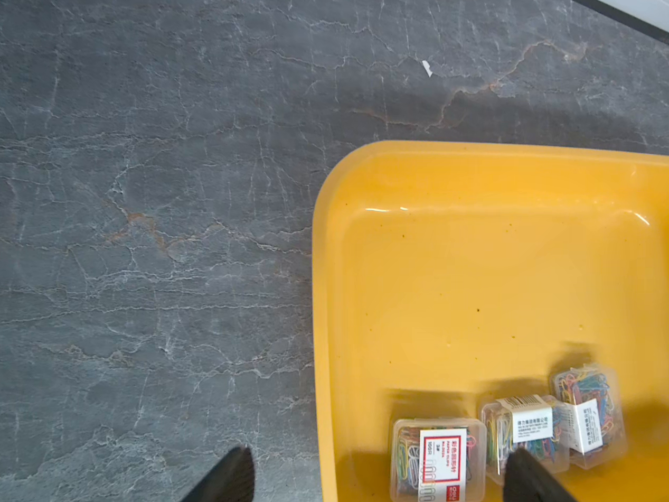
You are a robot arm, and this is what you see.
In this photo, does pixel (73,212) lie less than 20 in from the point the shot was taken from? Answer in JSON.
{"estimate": true}
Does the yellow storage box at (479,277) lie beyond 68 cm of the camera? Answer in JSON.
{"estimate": false}
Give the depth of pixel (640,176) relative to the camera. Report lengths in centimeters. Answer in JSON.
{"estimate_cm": 25.5}
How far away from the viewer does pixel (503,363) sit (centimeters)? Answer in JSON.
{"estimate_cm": 27.4}
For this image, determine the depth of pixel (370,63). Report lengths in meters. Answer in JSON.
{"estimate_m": 0.292}
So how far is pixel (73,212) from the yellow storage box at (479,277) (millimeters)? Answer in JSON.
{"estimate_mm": 287}
